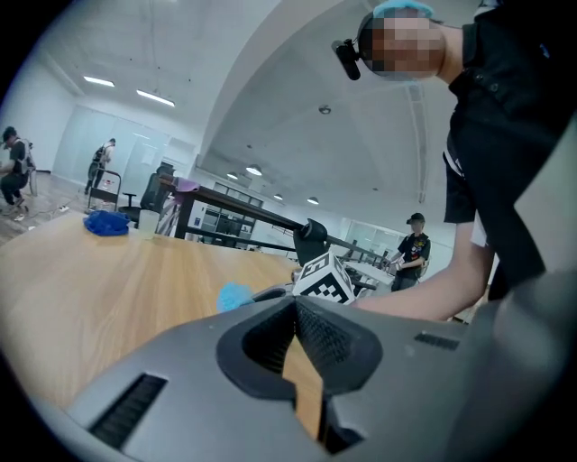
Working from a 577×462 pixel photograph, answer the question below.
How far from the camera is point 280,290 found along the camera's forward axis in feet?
0.810

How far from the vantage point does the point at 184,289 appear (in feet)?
0.901

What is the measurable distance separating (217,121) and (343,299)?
2.713 meters

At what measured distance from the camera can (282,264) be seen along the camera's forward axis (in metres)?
0.778

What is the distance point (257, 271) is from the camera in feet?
1.857

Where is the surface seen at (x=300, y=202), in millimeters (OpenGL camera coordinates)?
(503, 1215, -6172)

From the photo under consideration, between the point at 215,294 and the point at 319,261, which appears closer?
the point at 319,261

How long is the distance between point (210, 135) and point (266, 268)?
3.110 metres

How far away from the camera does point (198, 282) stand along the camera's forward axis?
0.327 metres

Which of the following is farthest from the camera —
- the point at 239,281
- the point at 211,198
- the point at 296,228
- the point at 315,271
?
the point at 296,228

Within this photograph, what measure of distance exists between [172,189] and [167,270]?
1.451 ft

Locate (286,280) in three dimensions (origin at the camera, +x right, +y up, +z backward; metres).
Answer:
(-0.016, -0.229, -0.583)

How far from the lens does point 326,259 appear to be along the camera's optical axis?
0.680 ft

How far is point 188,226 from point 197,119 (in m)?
4.737

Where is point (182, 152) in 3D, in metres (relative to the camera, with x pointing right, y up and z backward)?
(-3.678, 2.612, -3.590)

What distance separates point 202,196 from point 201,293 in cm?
53.1

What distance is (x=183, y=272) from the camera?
33.2cm

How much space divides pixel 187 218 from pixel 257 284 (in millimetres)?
524

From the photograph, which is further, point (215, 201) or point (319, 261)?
point (215, 201)

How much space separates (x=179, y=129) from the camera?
306.2 cm

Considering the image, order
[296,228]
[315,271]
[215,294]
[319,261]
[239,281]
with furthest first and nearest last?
[296,228] > [239,281] > [215,294] > [319,261] > [315,271]

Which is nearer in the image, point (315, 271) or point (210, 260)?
point (315, 271)

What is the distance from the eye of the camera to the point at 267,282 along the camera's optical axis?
49.8cm
